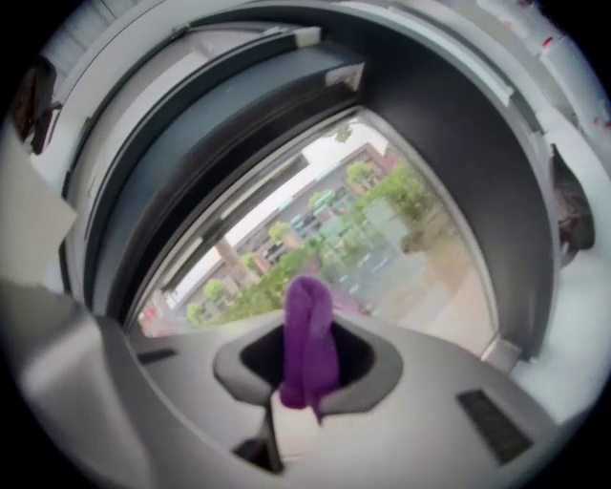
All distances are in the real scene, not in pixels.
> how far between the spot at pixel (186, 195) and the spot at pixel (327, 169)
Around 6.2 in.
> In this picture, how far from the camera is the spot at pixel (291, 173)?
That's 6.4 in.
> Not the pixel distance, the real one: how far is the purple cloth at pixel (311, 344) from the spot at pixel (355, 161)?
Looks like 7.5 in.
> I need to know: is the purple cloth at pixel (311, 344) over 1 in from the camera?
yes
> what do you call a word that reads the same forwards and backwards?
a palindrome
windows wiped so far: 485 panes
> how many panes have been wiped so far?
485 panes have been wiped so far.
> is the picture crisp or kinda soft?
it's kinda soft and a bit blurry, especially in the finer details.
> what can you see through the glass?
there's an outdoor scene with green trees or bushes and what looks like a building.
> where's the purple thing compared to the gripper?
at the tip of the gripper, in front of the glass
